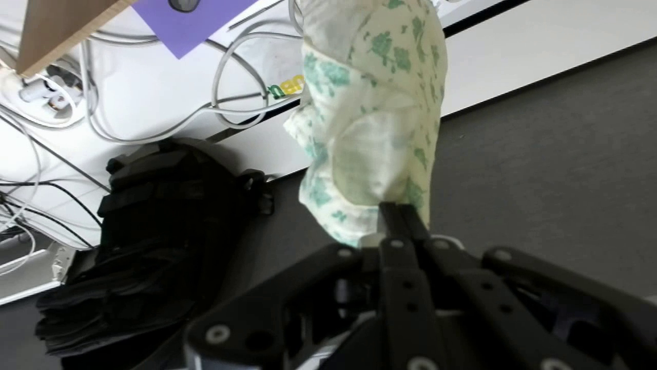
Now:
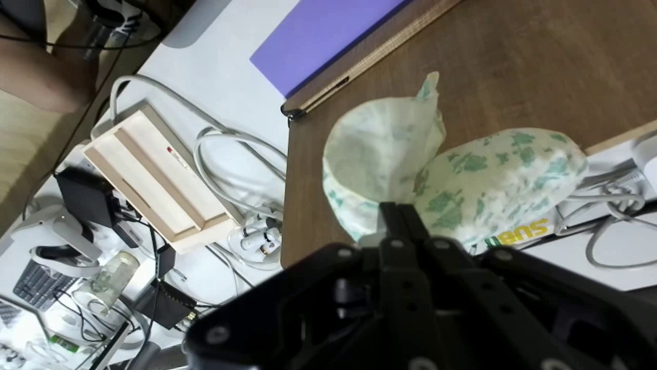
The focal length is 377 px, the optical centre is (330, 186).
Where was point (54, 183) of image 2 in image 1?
out of view
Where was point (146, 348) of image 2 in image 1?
out of view
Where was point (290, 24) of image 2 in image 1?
out of view
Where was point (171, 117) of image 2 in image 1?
out of view
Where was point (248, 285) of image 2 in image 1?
[52, 154]
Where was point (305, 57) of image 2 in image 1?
out of view
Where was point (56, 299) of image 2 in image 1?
out of view
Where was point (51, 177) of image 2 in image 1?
out of view
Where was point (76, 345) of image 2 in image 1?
out of view
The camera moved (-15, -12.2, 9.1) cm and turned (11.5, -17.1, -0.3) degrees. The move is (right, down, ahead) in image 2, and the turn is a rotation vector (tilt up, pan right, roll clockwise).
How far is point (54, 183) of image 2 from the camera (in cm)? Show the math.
Match in image 1: out of view, so can't triangulate
Depth by eye ≈ 86.3 cm
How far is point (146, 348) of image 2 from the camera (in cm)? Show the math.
Match in image 1: out of view, so can't triangulate
Depth by eye ≈ 122.0 cm
